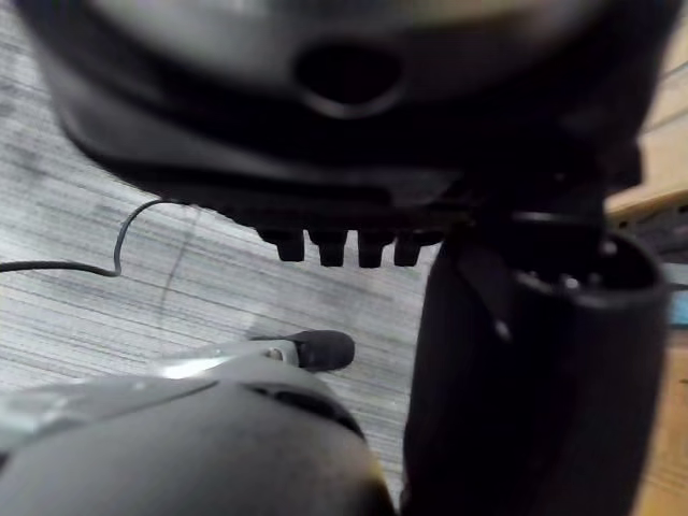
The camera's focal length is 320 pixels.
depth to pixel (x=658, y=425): 40.3 cm
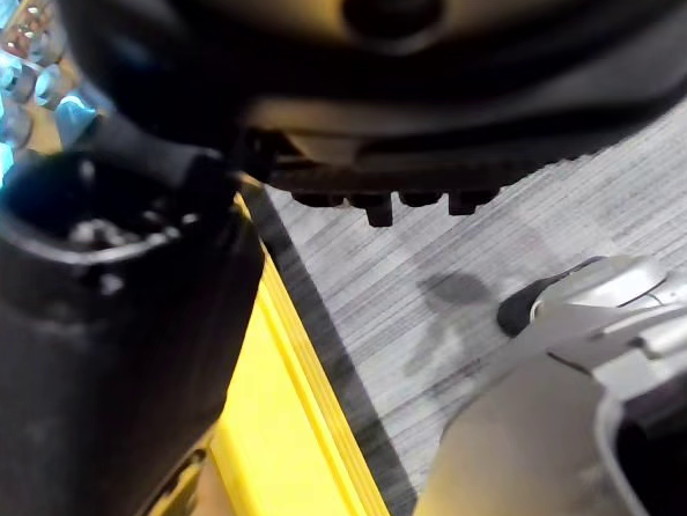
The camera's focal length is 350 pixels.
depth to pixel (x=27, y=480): 4.2 cm
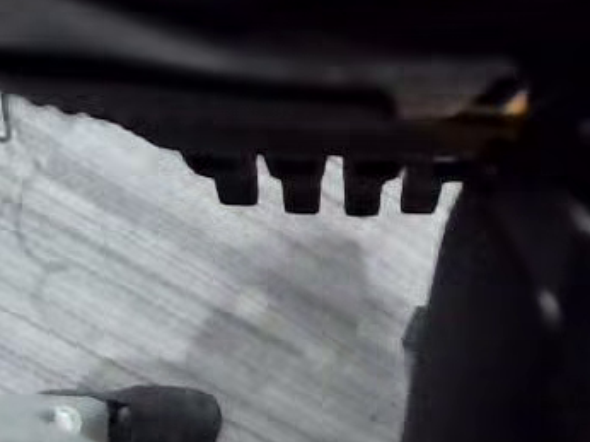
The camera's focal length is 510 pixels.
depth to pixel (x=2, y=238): 61.6 cm
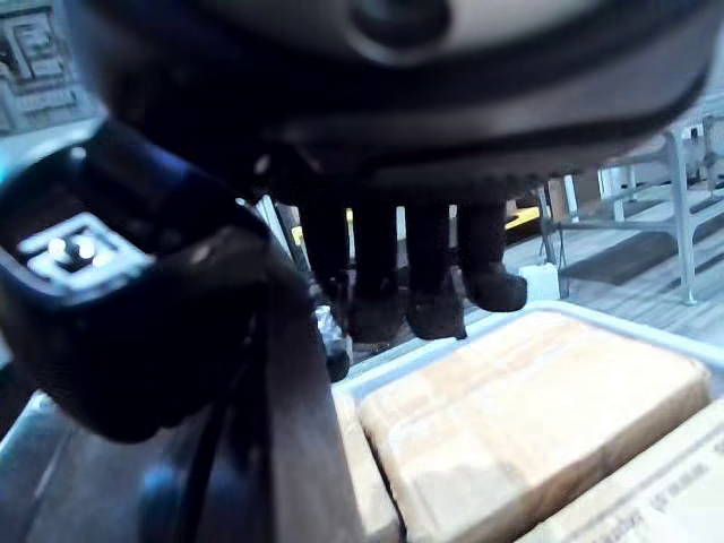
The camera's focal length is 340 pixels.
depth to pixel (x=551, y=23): 4.2 cm
